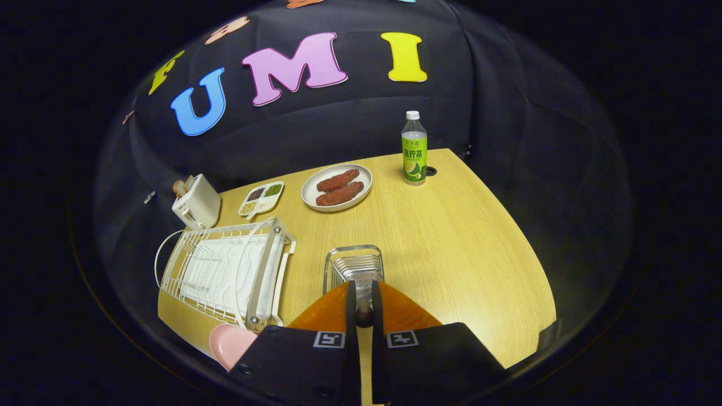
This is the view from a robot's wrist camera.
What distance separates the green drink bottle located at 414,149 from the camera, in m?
0.388 m, roughly.
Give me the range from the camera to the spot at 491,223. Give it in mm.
Looks like 326 mm.
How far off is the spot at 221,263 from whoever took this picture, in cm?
I'd estimate 34.5 cm.
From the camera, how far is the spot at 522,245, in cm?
That's 26.5 cm.
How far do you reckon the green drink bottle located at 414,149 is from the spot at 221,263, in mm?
Around 574 mm.
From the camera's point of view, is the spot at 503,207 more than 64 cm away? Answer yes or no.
no
